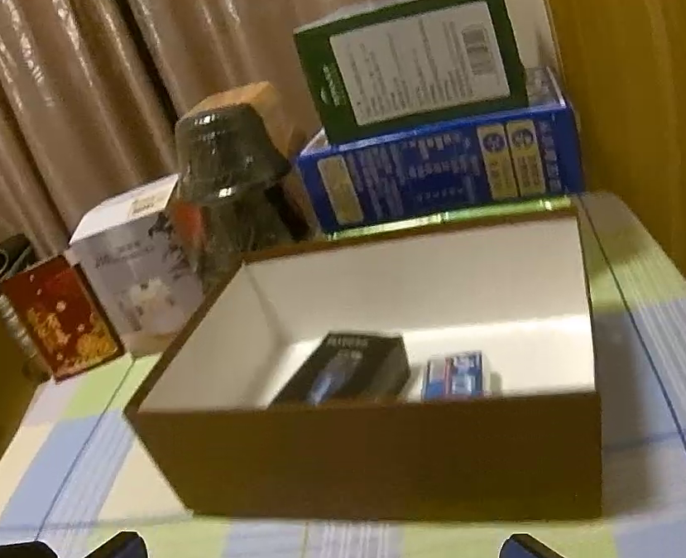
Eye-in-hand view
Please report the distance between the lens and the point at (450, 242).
It's 55.9 cm away.

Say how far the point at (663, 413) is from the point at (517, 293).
Roughly 18.4 cm.

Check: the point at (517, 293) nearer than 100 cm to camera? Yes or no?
yes

